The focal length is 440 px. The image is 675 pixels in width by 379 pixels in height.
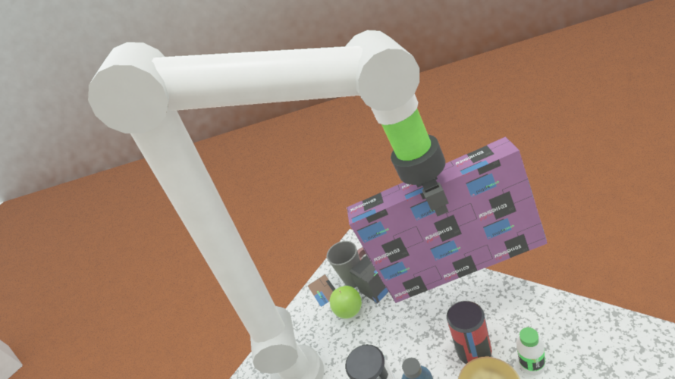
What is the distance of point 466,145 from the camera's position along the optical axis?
98.10 inches

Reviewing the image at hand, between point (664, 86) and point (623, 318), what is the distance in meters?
2.08

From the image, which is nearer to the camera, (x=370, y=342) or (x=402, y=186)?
(x=402, y=186)

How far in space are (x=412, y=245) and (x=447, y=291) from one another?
26.5 cm

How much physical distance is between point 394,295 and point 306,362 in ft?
0.79

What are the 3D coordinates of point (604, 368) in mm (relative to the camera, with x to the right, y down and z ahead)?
(457, 306, 754)

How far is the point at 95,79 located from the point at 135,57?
52 millimetres

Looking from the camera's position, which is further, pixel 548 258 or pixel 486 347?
pixel 548 258

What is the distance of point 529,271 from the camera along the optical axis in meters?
1.74

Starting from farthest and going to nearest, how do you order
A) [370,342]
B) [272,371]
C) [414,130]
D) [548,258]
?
1. [548,258]
2. [370,342]
3. [272,371]
4. [414,130]

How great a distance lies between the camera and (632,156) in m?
2.02

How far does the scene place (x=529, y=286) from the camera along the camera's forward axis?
0.92 metres

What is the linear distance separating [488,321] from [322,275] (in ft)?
1.39

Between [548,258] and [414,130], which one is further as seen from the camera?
[548,258]

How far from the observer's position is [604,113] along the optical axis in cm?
231.5

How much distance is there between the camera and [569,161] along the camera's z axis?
2127 mm

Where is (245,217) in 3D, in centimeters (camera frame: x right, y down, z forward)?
(-55.4, 16.7, 265.9)

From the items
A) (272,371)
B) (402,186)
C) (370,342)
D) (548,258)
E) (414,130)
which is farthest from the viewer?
(548,258)

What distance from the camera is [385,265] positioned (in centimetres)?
78.9

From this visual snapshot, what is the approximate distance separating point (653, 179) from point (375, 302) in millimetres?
1566

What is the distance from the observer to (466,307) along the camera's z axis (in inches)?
31.09

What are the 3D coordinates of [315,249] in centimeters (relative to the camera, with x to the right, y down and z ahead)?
(-11.3, 30.6, 224.0)

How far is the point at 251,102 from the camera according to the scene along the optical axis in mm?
565
